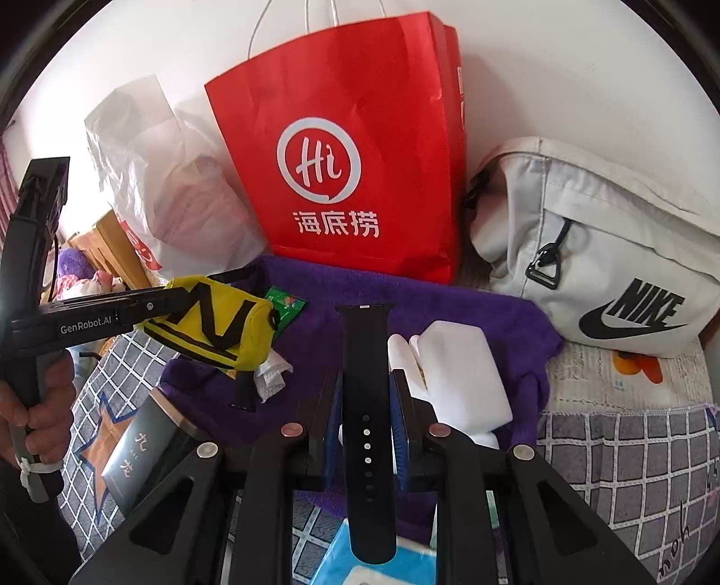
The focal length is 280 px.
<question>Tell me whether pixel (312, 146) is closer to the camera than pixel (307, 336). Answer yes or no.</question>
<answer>Yes</answer>
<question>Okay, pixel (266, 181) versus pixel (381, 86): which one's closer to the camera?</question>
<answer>Pixel (381, 86)</answer>
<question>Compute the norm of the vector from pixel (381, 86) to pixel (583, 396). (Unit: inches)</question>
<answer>12.1 inches</answer>
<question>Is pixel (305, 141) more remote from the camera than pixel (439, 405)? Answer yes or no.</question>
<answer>Yes</answer>
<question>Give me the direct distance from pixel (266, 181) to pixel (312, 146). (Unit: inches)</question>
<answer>3.0 inches</answer>
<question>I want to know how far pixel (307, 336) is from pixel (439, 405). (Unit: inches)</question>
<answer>6.3 inches</answer>
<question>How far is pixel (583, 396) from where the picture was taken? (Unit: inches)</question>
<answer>7.3 inches</answer>
